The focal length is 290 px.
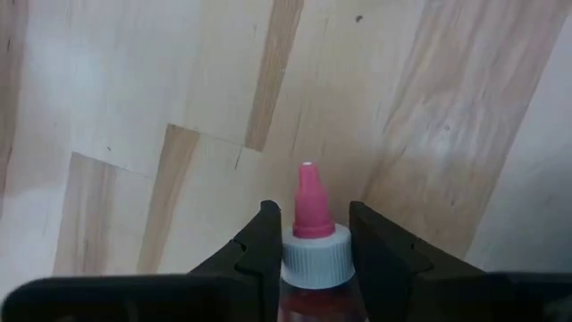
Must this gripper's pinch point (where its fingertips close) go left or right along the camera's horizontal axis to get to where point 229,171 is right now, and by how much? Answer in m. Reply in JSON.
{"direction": "left", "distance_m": 0.035}

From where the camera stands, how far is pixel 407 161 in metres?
0.113

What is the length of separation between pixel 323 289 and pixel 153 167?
0.288ft

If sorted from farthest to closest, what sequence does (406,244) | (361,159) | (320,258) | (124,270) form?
1. (124,270)
2. (361,159)
3. (320,258)
4. (406,244)

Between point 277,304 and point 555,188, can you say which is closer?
point 277,304

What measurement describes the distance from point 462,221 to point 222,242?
0.099m

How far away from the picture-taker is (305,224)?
9.9 centimetres

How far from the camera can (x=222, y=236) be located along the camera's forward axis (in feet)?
0.419

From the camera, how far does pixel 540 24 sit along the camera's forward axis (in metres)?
0.100

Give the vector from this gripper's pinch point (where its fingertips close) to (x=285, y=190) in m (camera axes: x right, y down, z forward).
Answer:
(-0.011, -0.007, 0.012)

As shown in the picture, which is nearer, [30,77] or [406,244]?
[406,244]

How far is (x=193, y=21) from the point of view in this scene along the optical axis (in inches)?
4.61

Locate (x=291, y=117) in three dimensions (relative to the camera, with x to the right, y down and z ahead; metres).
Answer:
(0.002, -0.018, 0.117)

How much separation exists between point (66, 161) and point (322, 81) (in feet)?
0.401

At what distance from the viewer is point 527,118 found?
0.344 ft

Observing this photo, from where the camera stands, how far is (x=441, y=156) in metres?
0.111

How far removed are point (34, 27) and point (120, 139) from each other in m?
0.062

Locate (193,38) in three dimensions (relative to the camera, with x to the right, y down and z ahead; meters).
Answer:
(-0.038, -0.050, 0.118)

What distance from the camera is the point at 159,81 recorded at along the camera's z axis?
0.401 ft

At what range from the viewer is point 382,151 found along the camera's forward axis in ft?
0.373

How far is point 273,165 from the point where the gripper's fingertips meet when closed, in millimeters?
26

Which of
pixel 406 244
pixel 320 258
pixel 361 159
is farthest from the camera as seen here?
pixel 361 159

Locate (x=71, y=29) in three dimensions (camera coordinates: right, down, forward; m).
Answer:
(-0.094, -0.058, 0.125)

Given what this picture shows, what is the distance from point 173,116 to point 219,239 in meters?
0.057

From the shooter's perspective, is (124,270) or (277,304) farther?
(124,270)

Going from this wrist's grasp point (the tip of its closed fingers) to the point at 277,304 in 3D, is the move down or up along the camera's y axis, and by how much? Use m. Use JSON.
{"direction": "down", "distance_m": 0.024}

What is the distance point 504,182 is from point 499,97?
0.105 feet
